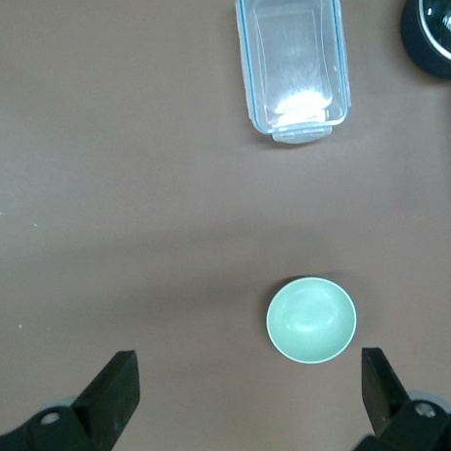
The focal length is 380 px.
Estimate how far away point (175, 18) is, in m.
0.56
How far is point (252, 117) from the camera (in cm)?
51.0
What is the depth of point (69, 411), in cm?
10.7
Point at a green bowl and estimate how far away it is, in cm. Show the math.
Position in the image: (310, 316)
Edges: (266, 320), (355, 320)
Apparent size = 355 - 266 = 89 px
Real size: about 13.6 cm
Distance = focal length * real size / apparent size = 380 * 13.6 / 89 = 58.1 cm
